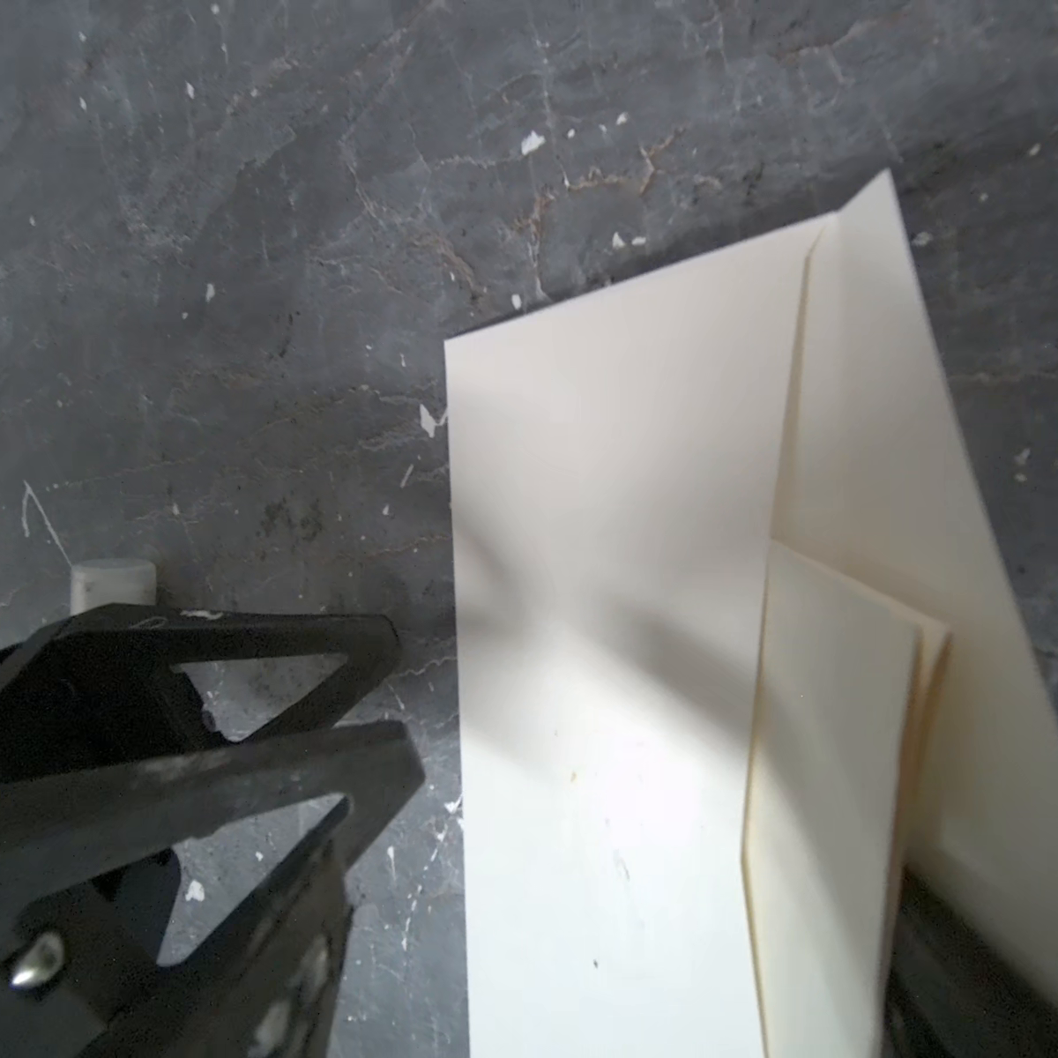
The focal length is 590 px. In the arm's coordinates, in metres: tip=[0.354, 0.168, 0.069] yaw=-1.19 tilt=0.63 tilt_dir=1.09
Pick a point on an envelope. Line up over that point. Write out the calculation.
Envelope: pixel (756, 711)
Where the gripper would land: (687, 752)
Gap right in the picture ≈ 0.016 m
Gap up in the picture ≈ 0.012 m
Picture right, in the arm's axes = (cos(yaw), sin(yaw)) = (cos(-1.19), sin(-1.19)) = (0.372, -0.928)
Picture up, in the arm's axes = (-sin(yaw), cos(yaw)) = (0.928, 0.372)
Move = gap right × picture right + gap up × picture up = 0.016 × (0.372, -0.928) + 0.012 × (0.928, 0.372) = (0.017, -0.010) m
Goal = tip + move = (0.354, 0.168) + (0.017, -0.010) = (0.371, 0.158) m
Distance to move = √(0.017² + (-0.010)²) = 0.01972 m
Lined up before moving (within 0.02 m)? 0.01972 < 0.02, so yes
